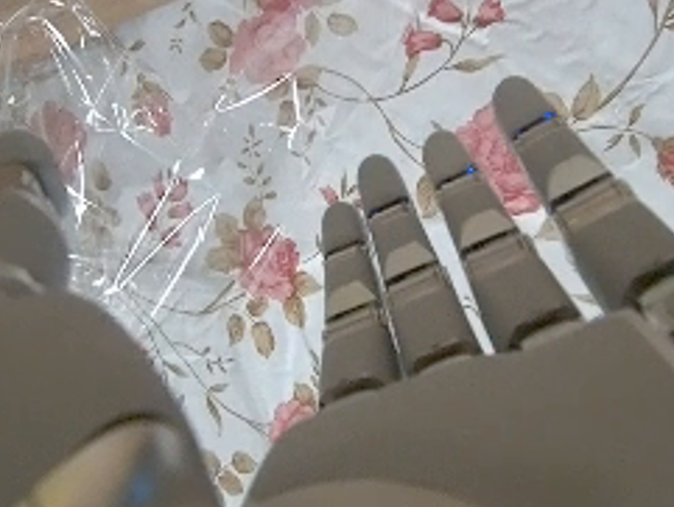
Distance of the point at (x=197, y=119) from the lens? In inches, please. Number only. 19.7
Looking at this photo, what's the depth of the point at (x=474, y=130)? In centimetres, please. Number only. 44.7
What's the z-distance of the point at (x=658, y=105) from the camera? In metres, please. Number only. 0.418
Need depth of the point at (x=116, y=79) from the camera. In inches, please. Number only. 20.1
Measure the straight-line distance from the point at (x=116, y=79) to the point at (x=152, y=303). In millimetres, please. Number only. 175
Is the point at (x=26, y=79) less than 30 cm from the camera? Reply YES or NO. NO
